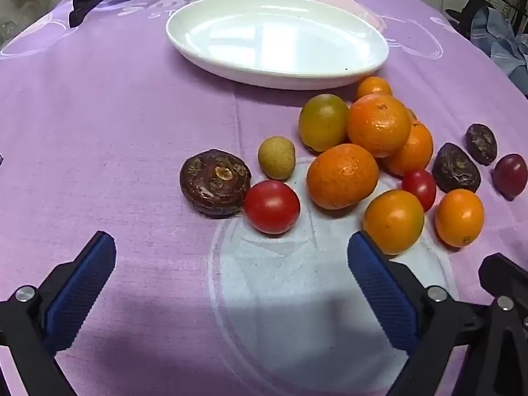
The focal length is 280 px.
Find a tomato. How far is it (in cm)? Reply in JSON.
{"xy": [272, 206], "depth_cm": 14.9}
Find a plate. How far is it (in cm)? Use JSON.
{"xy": [264, 40], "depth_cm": 32.1}
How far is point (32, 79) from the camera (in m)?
0.281
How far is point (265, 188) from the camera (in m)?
0.155
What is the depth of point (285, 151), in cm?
17.8
